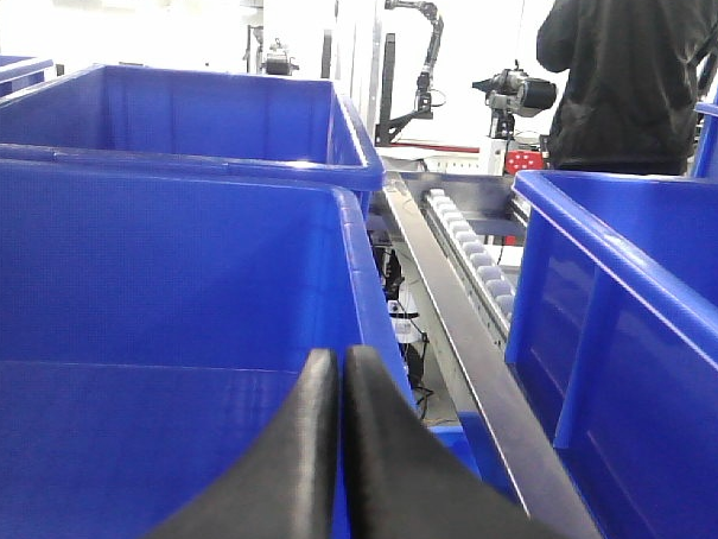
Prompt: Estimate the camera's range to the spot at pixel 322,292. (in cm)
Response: 44

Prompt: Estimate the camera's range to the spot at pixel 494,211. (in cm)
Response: 104

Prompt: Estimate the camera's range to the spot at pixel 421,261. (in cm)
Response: 67

